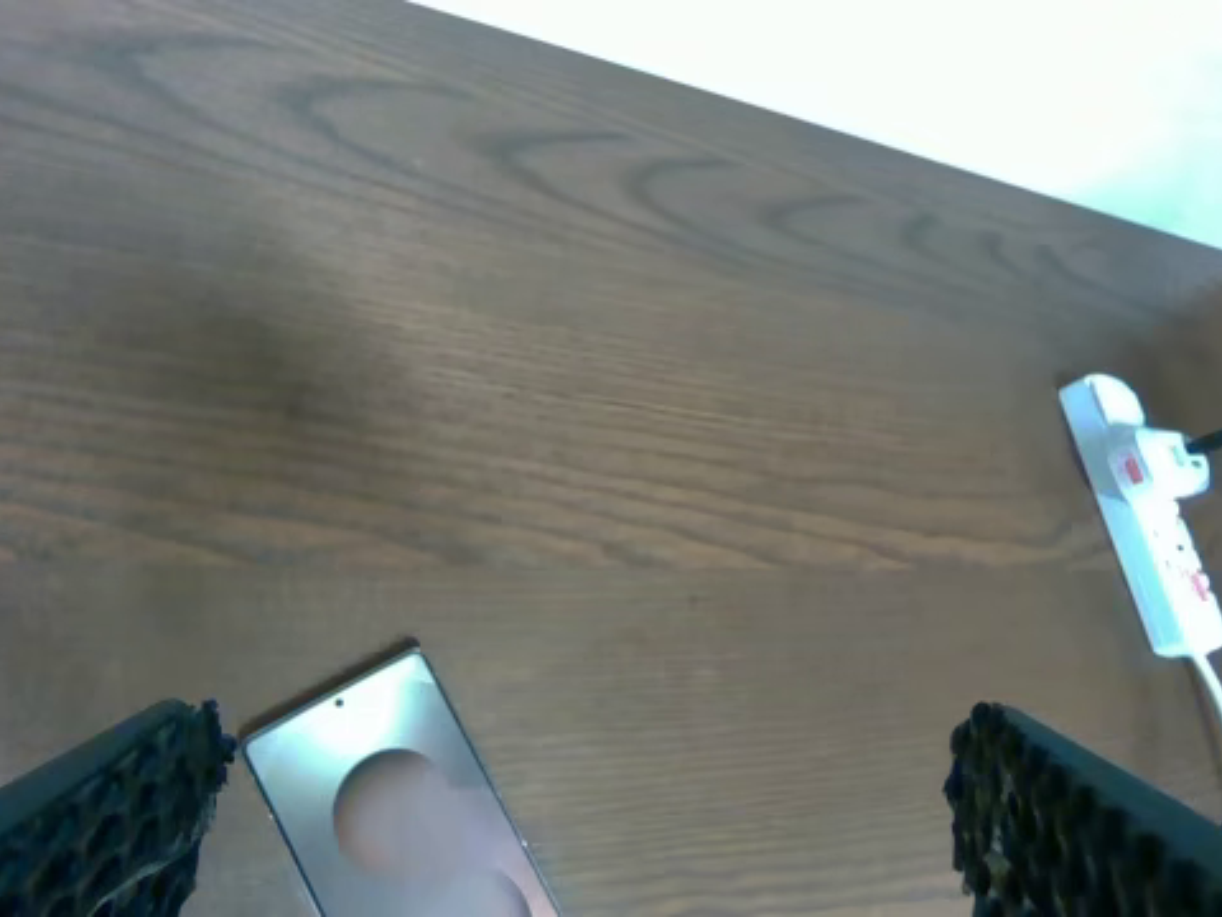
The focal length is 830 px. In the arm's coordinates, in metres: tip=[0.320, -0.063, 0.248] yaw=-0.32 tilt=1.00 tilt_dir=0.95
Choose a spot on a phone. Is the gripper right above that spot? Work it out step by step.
Phone: at (406, 841)
Spot straight below the gripper: (288, 840)
Gap right in the image ~ 0.043 m
Gap up in the image ~ 0.001 m
Image right, in the arm's axes = (cos(yaw), sin(yaw)) = (cos(-0.32), sin(-0.32)) = (0.949, -0.315)
Image up, in the arm's axes = (-sin(yaw), cos(yaw)) = (0.315, 0.949)
Move = gap right * image right + gap up * image up = 0.043 * (0.949, -0.315) + 0.001 * (0.315, 0.949) = (0.041, -0.013) m
New position = tip + move = (0.320, -0.063) + (0.041, -0.013) = (0.361, -0.076) m
Distance to move = sqrt(0.041**2 + (-0.013)**2) = 0.043 m
Lined up (within 0.02 m)? 0.043 >= 0.02, so no
